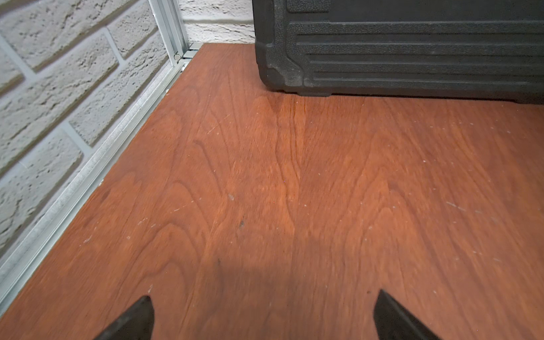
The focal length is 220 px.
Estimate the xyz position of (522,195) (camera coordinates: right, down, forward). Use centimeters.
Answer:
(20.4, 1.9, 18.7)

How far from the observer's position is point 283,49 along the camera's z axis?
23.1 centimetres

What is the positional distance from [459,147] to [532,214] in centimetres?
7.1

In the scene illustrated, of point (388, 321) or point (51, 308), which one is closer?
point (388, 321)

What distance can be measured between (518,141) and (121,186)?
38.5 cm

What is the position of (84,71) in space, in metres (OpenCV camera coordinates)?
(-0.223, -0.110, 0.261)

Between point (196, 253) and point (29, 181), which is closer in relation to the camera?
point (196, 253)

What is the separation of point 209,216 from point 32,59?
0.736 feet

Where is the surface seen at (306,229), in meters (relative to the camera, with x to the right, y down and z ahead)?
(0.028, 0.045, 0.179)

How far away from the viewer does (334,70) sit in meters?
0.245

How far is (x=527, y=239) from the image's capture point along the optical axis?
0.165 metres

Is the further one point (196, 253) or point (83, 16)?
point (83, 16)

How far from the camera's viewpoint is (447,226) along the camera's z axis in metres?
0.175

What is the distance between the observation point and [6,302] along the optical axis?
184 mm

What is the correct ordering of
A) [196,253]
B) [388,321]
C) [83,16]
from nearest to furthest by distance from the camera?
1. [388,321]
2. [196,253]
3. [83,16]

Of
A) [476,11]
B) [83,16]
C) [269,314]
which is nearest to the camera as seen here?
[269,314]

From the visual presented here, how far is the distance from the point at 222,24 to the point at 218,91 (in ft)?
0.576

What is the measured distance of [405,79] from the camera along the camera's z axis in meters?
0.247

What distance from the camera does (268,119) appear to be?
260mm

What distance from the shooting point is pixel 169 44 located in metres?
0.394

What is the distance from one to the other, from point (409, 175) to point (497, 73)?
5.62 inches

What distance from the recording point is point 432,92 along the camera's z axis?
256 millimetres

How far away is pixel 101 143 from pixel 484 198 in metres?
0.415
